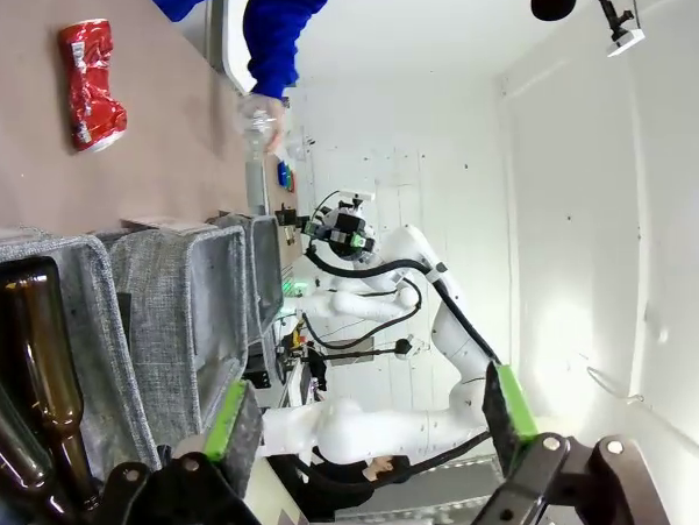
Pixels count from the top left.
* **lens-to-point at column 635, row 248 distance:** 1.9 meters
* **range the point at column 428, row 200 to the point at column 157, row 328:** 3.5 meters
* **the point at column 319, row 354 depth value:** 2.8 meters
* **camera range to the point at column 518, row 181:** 3.4 meters
